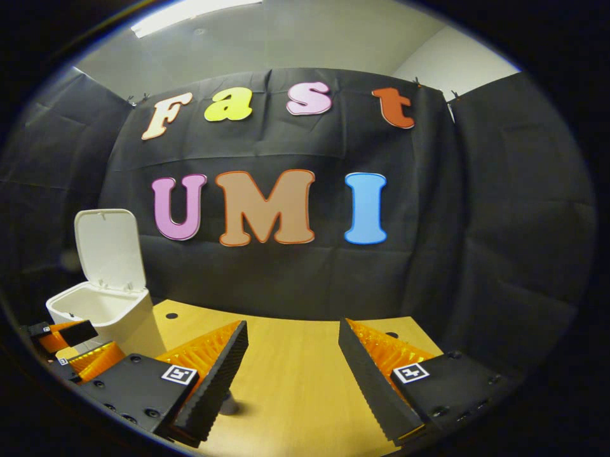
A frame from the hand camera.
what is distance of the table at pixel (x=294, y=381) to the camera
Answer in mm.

about 397 millimetres

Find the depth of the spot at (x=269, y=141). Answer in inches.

about 30.0 inches

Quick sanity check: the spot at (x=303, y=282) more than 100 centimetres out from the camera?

no

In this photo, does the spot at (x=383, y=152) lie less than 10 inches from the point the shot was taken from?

no

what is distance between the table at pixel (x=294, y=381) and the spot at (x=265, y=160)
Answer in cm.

about 83.4 centimetres

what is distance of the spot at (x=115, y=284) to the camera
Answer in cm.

about 28.6 centimetres

